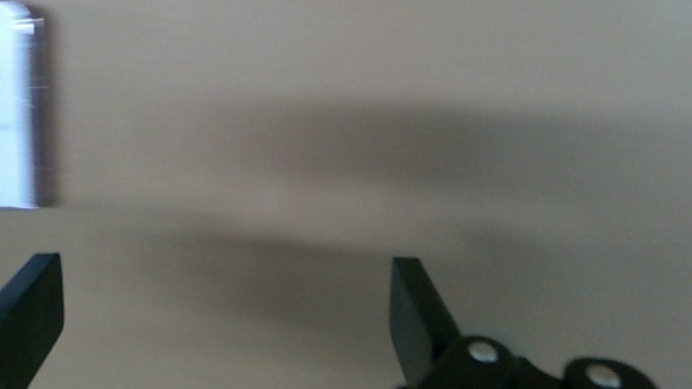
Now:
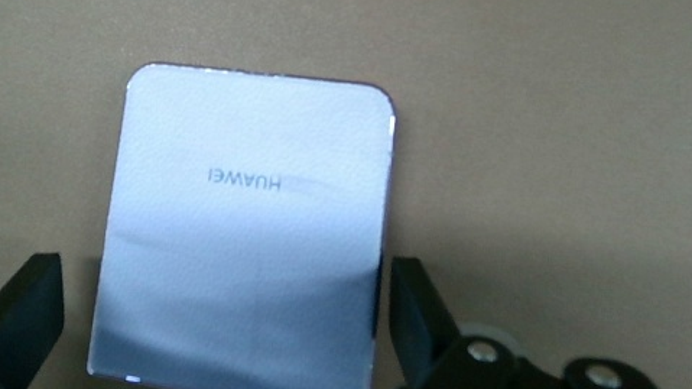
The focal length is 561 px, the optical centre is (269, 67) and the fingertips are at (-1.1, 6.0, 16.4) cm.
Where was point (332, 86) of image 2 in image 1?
out of view
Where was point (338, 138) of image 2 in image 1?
out of view
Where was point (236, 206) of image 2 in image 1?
out of view
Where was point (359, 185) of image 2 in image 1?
[1, 67]
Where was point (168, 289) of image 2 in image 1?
out of view
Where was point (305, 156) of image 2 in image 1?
out of view
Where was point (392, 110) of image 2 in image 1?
[30, 14]
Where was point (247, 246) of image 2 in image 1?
out of view
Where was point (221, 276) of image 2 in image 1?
out of view
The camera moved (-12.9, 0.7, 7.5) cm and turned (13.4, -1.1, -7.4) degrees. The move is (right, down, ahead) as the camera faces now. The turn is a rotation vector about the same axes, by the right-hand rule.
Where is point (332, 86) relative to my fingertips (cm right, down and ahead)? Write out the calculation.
Match in image 1: out of view, so can't triangulate
Depth by eye ≈ 15.1 cm
Right of the camera = (x - centre x) * depth / focal length = (332 - 269) * 15.1 / 561 = 1.7 cm
Down from the camera = (y - centre y) * depth / focal length = (86 - 67) * 15.1 / 561 = 0.5 cm
From the fingertips = (right, down, depth) - fingertips = (1.7, 0.5, 15.1) - (-1.1, 6.0, 16.4) = (2.8, -5.5, -1.3) cm
Between the fingers? no
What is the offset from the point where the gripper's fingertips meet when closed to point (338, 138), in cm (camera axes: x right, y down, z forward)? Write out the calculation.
Match in image 1: out of view, so can't triangulate
Depth by eye ≈ 14.9 cm
Right of the camera = (x - centre x) * depth / focal length = (338 - 269) * 14.9 / 561 = 1.8 cm
Down from the camera = (y - centre y) * depth / focal length = (138 - 67) * 14.9 / 561 = 1.9 cm
From the fingertips = (right, down, depth) - fingertips = (1.8, 1.9, 14.9) - (-1.1, 6.0, 16.4) = (2.9, -4.1, -1.5) cm
Between the fingers? no
